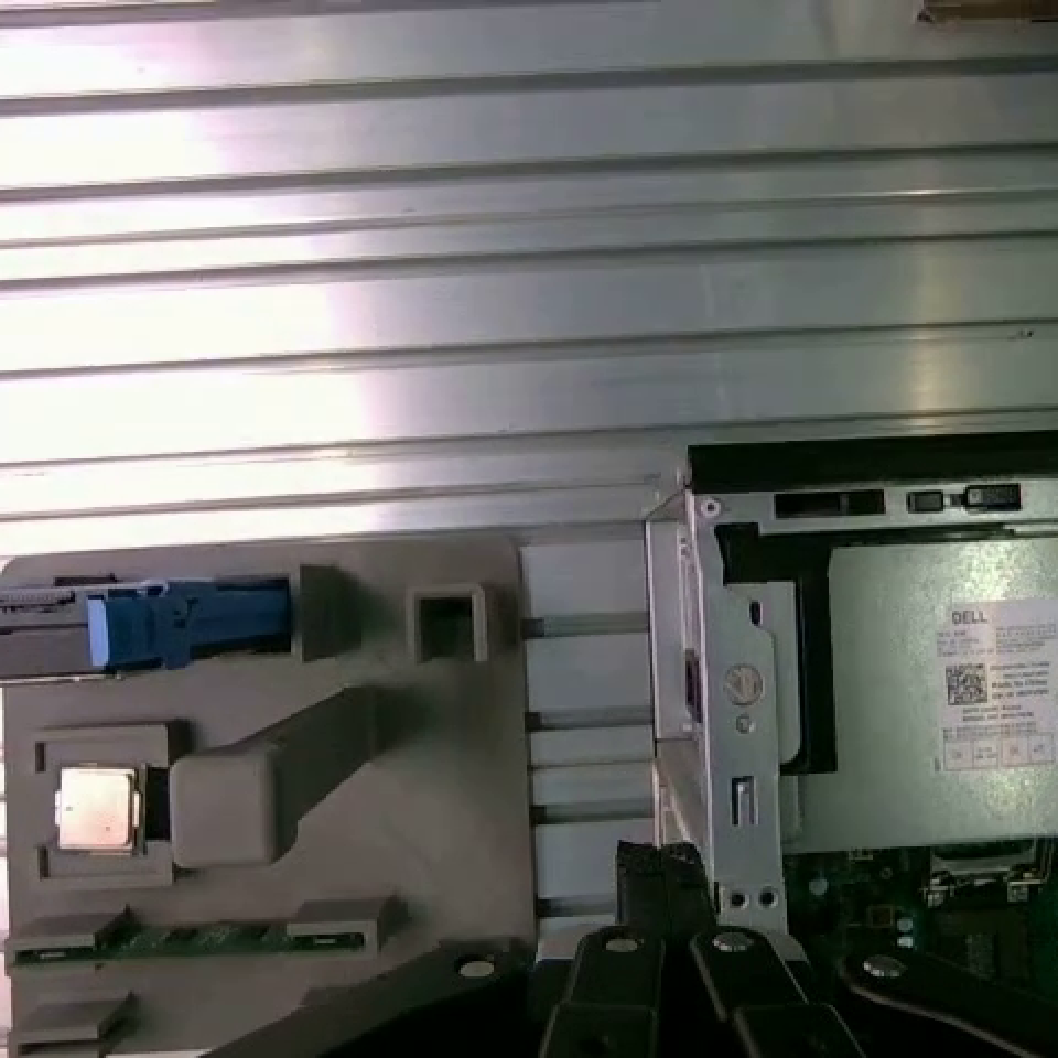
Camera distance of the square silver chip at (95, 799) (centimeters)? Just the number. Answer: 34.8
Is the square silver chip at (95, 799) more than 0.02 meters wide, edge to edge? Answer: Yes
